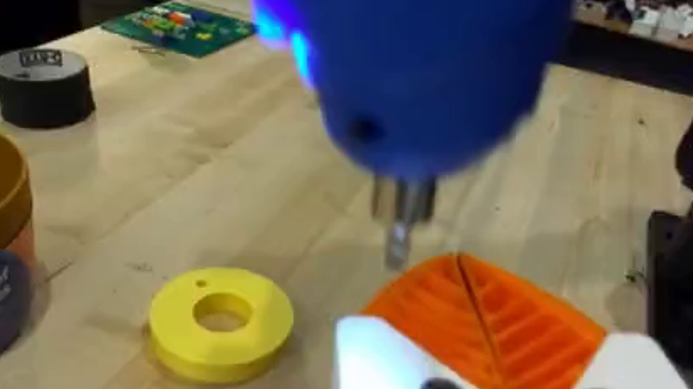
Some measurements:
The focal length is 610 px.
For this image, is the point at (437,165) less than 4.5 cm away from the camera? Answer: Nope.
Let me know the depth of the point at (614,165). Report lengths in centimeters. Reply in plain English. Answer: 67.6 cm from the camera.
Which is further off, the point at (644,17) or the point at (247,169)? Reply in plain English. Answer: I'd go with the point at (644,17).
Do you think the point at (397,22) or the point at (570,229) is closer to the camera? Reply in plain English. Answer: The point at (397,22) is the nearer one.
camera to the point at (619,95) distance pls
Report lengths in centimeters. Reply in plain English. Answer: Close to 86.7 cm.
